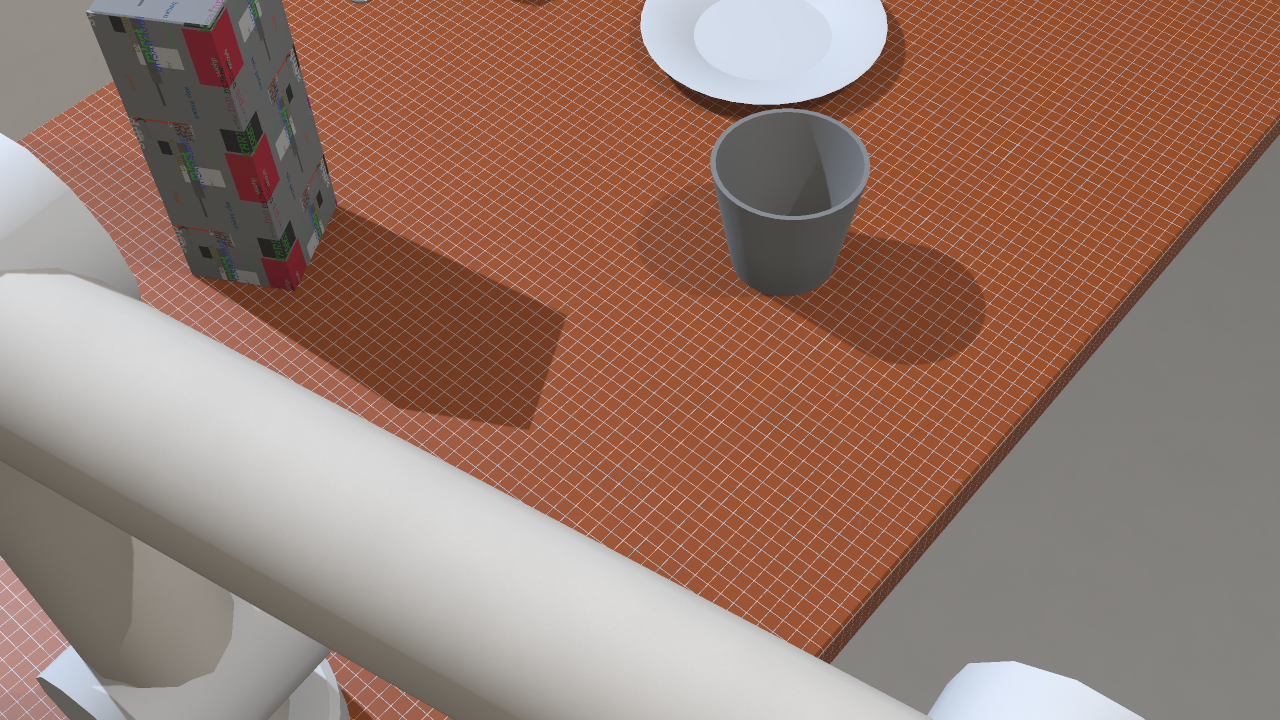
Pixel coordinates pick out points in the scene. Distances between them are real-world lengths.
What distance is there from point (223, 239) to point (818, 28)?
1.400ft

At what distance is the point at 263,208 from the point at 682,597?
493mm

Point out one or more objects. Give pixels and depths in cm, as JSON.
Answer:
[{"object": "cup", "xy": [787, 183], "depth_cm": 86.6}]

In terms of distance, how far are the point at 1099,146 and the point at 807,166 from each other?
20.6 centimetres

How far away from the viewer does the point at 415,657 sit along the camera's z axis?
0.387 m

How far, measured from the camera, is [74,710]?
585mm

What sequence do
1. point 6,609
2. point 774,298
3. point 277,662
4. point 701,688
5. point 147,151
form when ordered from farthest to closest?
point 774,298
point 147,151
point 6,609
point 277,662
point 701,688

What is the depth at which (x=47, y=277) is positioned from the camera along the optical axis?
43.3 centimetres

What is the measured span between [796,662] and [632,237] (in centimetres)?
52.5

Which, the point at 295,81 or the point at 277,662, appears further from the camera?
the point at 295,81

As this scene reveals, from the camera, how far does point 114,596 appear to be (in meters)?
0.524

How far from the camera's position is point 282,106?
31.67 inches

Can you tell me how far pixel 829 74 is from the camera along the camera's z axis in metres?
0.953

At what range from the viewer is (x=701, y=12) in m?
1.008

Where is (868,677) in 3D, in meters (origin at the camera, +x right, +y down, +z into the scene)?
(0.239, 0.331, 1.508)

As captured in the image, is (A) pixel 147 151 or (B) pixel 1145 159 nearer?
(A) pixel 147 151

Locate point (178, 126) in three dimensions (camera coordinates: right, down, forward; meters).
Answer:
(-0.246, -0.124, 0.770)

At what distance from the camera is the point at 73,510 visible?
0.491 m
